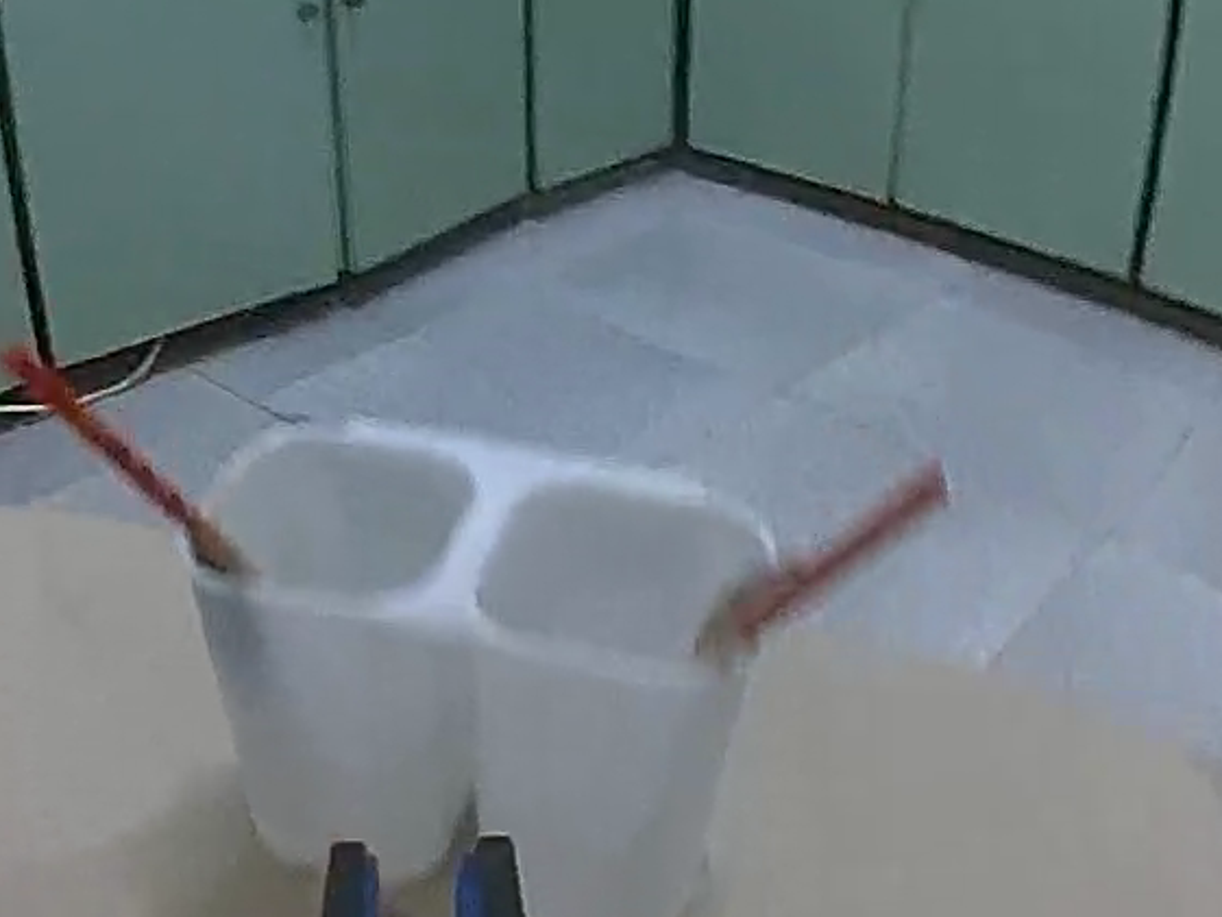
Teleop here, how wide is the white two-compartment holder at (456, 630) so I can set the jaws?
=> 13.8 cm.
